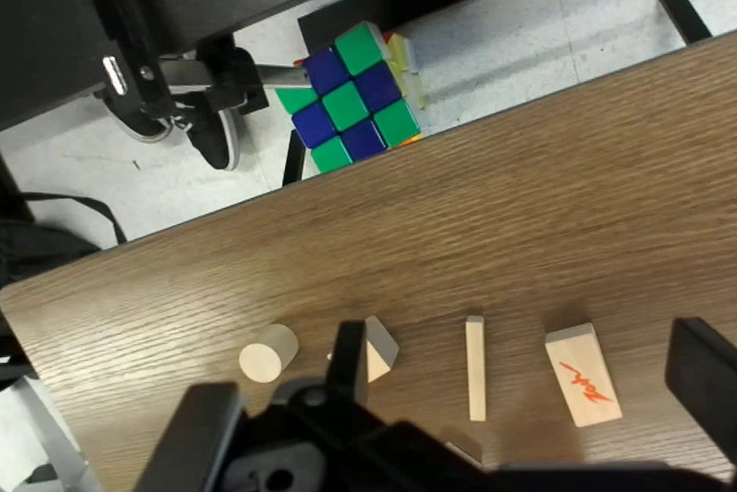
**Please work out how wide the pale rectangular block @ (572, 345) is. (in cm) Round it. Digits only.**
3

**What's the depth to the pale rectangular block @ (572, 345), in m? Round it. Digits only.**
0.33

